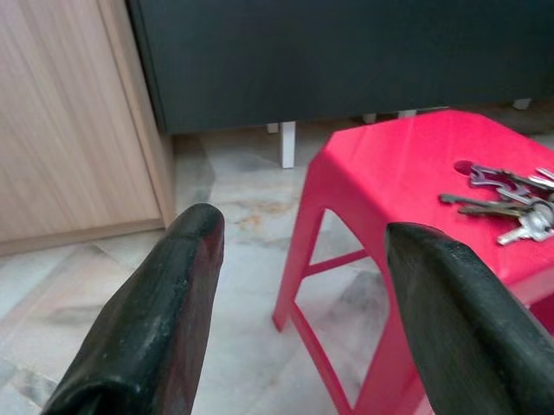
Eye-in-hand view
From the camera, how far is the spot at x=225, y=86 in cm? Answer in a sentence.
I'd say 84.8 centimeters.
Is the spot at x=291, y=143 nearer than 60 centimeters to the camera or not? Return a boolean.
false
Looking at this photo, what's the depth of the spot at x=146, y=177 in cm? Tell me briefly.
About 76.5 centimeters.
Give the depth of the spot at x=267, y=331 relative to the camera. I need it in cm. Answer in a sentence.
That's 72.3 centimeters.
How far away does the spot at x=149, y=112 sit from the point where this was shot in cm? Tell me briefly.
Depth: 78.8 centimeters.
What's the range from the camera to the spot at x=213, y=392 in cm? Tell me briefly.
63.2 centimeters.
